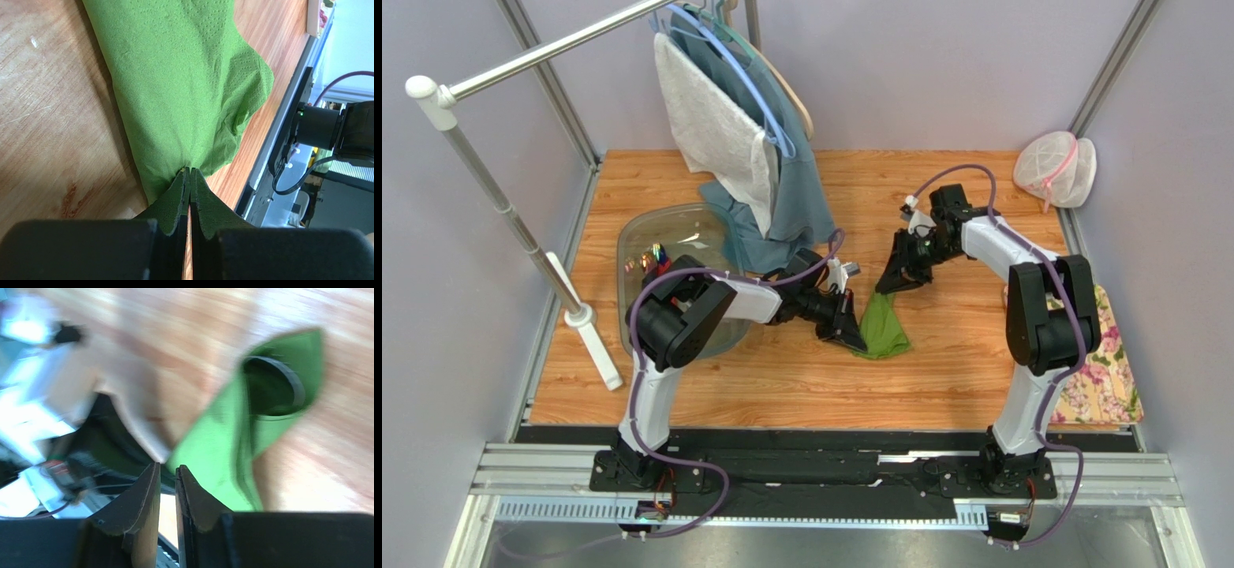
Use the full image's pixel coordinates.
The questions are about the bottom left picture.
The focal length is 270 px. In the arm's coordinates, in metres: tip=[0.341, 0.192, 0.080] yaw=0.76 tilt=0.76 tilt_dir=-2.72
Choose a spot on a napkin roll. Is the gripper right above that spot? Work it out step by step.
Napkin roll: pixel (218, 451)
Spot straight below the gripper: (220, 427)
Gap right in the picture ~ 0.001 m
Gap up in the picture ~ -0.019 m
Picture right, in the arm's axes = (cos(yaw), sin(yaw)) = (cos(0.76), sin(0.76)) = (0.725, 0.689)
Picture up, in the arm's axes = (-sin(yaw), cos(yaw)) = (-0.689, 0.725)
Move = gap right * picture right + gap up * picture up = 0.001 * (0.725, 0.689) + (-0.019) * (-0.689, 0.725) = (0.014, -0.013) m
Goal = tip + move = (0.341, 0.192) + (0.014, -0.013) = (0.355, 0.179) m
Distance to move = sqrt(0.014**2 + (-0.013)**2) = 0.019 m
Lined up (within 0.02 m)? 0.019 < 0.02, so yes
